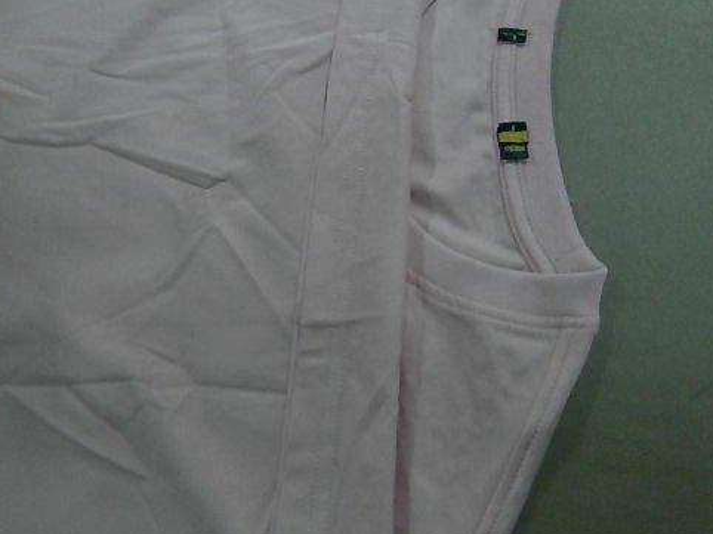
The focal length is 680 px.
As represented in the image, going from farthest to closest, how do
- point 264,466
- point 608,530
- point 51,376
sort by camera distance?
1. point 51,376
2. point 264,466
3. point 608,530

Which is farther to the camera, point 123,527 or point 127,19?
point 127,19

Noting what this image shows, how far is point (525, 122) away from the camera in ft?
0.929

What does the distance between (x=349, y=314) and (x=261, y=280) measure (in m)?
0.041

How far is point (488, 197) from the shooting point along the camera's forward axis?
27.8 centimetres

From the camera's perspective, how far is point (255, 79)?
1.022 ft

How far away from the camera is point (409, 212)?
0.282 metres

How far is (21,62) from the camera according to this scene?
1.111 ft

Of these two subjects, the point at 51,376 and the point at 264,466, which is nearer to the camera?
the point at 264,466

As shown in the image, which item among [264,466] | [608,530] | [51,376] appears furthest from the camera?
[51,376]

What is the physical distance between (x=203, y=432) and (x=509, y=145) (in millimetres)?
170

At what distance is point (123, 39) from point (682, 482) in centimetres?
30.8

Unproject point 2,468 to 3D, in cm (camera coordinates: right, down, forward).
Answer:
(-14.7, 8.3, 28.5)

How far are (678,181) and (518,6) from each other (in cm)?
10.2

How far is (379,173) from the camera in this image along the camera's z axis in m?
0.288

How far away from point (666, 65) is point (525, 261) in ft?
0.334

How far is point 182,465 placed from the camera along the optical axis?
272mm

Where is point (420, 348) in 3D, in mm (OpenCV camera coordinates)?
(25, 32, 268)

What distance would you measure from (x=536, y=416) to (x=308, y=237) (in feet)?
0.372

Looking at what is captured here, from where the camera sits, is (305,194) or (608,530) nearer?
(608,530)

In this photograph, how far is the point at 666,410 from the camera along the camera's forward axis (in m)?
0.248

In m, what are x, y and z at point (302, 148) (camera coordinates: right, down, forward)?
(-0.024, -0.052, 0.298)

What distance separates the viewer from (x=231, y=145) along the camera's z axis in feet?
1.000
